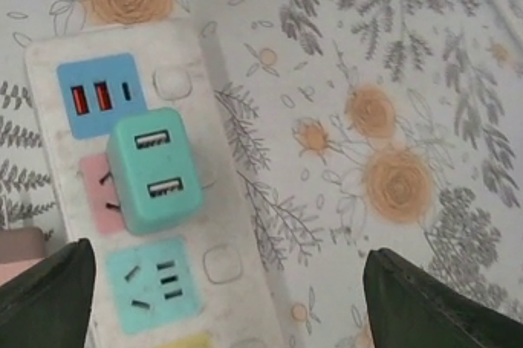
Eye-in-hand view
**Question:** in camera coordinates (x right, y down, z forward), what is the position of the teal plug? use mm.
**Answer:** (-29, -3, 213)

